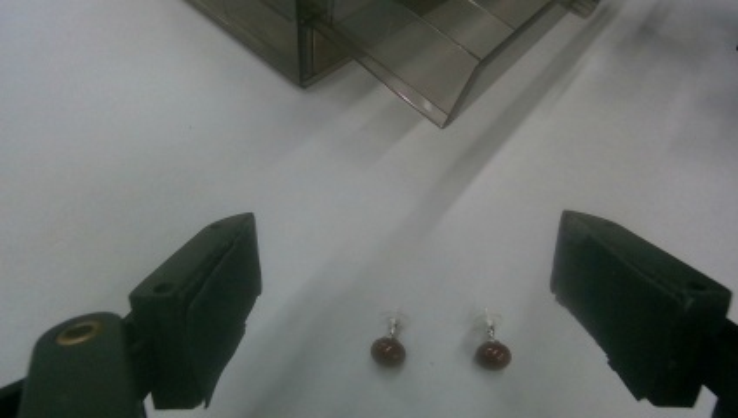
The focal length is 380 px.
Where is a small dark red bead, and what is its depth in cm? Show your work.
Pixel: (493, 356)
Edge pixels: (476, 356), (510, 356)
Apparent size = 510 - 476 = 34 px
Real size ≈ 1.1 cm
Depth = focal length × real size / apparent size = 380 × 1.1 / 34 = 12.3 cm
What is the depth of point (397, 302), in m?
0.136
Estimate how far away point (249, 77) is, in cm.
18.5
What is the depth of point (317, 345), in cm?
12.5
